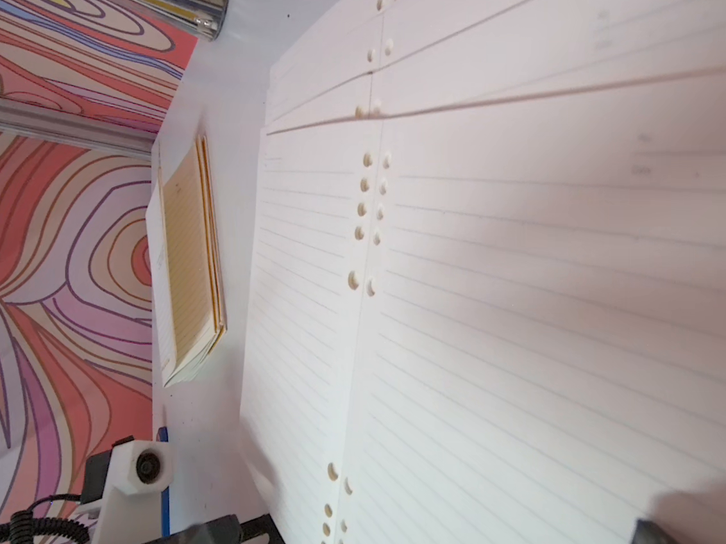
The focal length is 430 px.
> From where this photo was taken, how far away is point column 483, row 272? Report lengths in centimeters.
13.7 cm.
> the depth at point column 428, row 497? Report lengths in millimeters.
Somewhere near 153 mm.
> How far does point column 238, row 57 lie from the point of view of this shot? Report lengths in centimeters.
I'd say 40.8 cm.
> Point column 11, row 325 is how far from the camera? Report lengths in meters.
0.725 m or so.
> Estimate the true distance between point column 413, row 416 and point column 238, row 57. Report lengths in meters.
roughly 0.355 m
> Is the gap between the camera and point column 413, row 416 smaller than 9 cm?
No.
